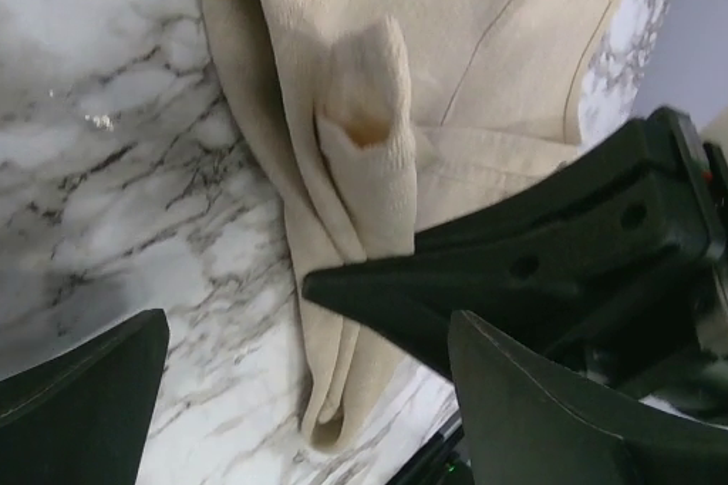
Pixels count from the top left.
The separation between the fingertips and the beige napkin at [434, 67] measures 13.1 cm.
